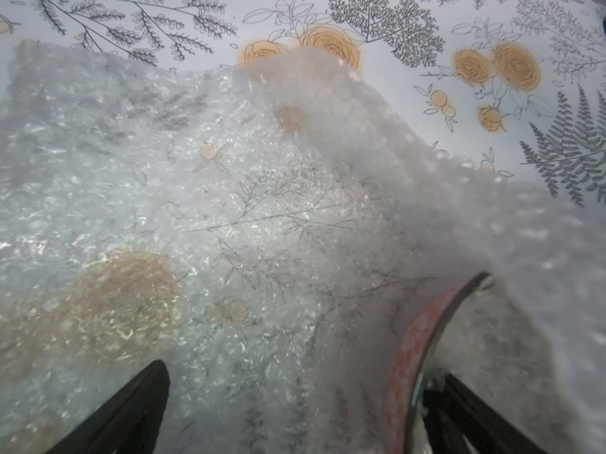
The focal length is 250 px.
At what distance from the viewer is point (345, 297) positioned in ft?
0.423

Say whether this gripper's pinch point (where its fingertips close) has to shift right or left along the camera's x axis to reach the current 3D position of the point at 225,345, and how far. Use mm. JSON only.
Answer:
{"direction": "left", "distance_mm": 29}

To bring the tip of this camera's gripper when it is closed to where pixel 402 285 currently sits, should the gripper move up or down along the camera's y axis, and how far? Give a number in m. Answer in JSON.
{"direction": "up", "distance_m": 0.021}

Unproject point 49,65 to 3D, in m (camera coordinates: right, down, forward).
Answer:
(-0.126, -0.076, 0.120)

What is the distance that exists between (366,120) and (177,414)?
16.8 centimetres

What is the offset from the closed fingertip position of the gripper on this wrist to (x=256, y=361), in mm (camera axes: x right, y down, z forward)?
(-15, 6, 18)

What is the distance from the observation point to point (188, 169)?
0.124 meters

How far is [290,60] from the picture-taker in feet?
0.501

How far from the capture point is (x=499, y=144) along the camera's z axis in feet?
0.574

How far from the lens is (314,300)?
0.411ft

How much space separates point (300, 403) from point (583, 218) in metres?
0.209

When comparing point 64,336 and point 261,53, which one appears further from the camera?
point 261,53

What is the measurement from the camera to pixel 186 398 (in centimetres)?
10.4

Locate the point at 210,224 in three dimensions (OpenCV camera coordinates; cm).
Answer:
(-4.5, -0.1, 12.1)

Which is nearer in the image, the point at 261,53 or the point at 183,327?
the point at 183,327

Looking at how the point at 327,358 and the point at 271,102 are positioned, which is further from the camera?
the point at 271,102

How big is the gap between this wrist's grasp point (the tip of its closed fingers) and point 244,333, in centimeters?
2.9

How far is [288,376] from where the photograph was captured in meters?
0.115

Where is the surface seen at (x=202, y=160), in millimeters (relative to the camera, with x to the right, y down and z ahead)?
(-51, -31, 127)

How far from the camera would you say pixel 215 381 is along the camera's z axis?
0.108 metres

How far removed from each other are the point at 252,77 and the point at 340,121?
0.184 feet

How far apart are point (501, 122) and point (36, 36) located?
10.86 inches

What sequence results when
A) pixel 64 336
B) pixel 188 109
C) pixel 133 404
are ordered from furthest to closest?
pixel 188 109 → pixel 64 336 → pixel 133 404

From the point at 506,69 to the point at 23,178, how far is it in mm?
298

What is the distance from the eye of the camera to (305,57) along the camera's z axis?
0.155 metres

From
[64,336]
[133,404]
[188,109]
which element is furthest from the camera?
[188,109]

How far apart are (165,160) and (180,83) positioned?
0.142 ft
